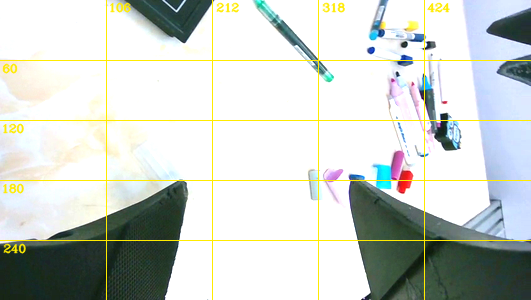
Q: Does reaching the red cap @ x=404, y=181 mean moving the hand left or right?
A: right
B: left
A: A
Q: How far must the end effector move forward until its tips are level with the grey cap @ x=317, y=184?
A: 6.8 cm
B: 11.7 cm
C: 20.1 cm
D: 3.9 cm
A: A
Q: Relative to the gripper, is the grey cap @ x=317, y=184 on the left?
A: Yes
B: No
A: B
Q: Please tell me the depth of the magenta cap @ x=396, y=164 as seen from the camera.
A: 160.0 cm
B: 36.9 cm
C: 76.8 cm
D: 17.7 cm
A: B
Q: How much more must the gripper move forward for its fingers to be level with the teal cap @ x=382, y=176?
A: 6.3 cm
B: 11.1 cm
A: B
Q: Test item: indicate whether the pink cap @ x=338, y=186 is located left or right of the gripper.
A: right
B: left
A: A
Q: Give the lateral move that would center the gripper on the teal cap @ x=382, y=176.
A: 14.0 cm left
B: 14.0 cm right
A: B
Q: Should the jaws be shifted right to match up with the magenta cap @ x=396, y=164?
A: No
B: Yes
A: B
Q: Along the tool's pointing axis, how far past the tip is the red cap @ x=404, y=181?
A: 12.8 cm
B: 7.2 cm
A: A
